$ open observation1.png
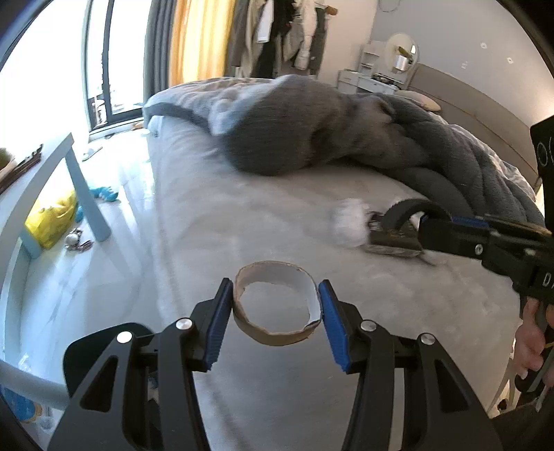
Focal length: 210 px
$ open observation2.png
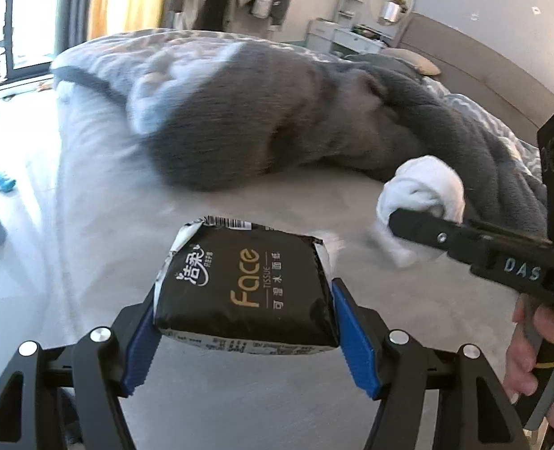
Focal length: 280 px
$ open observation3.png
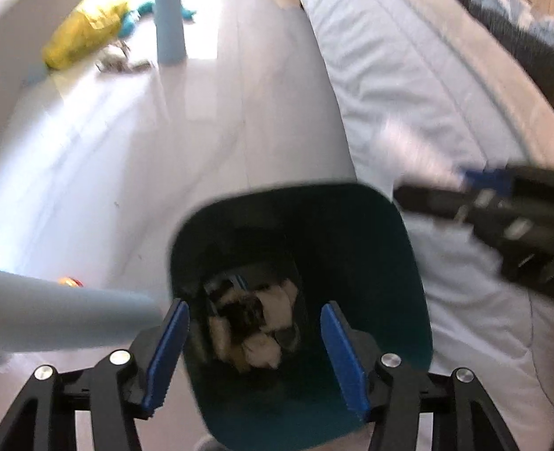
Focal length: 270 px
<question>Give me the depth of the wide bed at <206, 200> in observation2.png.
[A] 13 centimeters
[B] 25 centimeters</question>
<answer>B</answer>
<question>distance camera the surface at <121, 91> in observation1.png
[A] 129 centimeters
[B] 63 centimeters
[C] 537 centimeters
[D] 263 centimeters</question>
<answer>A</answer>
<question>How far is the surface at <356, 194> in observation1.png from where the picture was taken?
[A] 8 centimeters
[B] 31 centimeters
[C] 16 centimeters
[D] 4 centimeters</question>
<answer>B</answer>
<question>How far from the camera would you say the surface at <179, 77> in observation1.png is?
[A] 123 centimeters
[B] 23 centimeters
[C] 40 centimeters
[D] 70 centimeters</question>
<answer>A</answer>
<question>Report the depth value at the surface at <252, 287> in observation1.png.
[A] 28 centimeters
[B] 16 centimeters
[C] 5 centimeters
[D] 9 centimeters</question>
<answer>B</answer>
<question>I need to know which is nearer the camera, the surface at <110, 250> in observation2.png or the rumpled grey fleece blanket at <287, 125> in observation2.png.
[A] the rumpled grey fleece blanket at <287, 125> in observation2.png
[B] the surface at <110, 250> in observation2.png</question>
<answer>B</answer>
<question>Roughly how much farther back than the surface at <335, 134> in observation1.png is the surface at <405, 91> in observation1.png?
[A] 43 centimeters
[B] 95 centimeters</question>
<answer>B</answer>
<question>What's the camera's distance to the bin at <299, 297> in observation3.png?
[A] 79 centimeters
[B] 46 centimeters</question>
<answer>B</answer>
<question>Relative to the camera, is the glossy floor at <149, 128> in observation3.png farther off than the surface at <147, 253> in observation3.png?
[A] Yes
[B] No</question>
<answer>A</answer>
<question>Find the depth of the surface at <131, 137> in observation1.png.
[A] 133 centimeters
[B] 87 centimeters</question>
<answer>A</answer>
